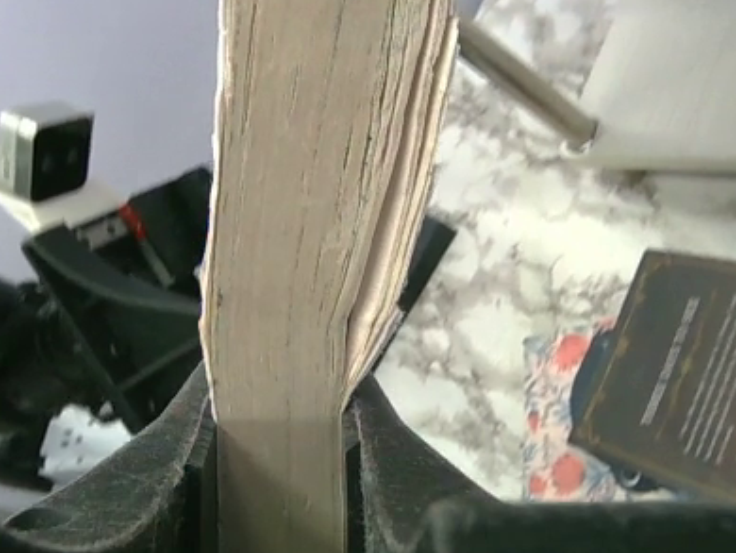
(1) Can you tell how far the spot at <555, 21> is from the camera? (in cm)
Solution: 76.2 centimetres
(2) Could you work out the distance between the spot at <246, 363> and the spot at <217, 546>? (in cm)
Solution: 2.8 centimetres
(3) Find the depth of the spot at <246, 363>. (in cm)
Solution: 10.8 centimetres
(4) Pick the farther one: the spot at <591, 412> or the spot at <102, 89>.
Solution: the spot at <102, 89>
(5) If you stretched a string from the spot at <555, 21> straight to the spot at <591, 412>, how long would it be? (in cm)
Solution: 43.7 centimetres
(6) Which is at a greater distance from the camera, the spot at <627, 453> or the spot at <578, 223>?
Solution: the spot at <578, 223>
(7) Give me the range from the camera to the spot at <217, 546>. (in cm)
Solution: 10.9 centimetres
(8) The spot at <578, 223> from the spot at <627, 453>, distance? (in cm)
Solution: 22.2 centimetres
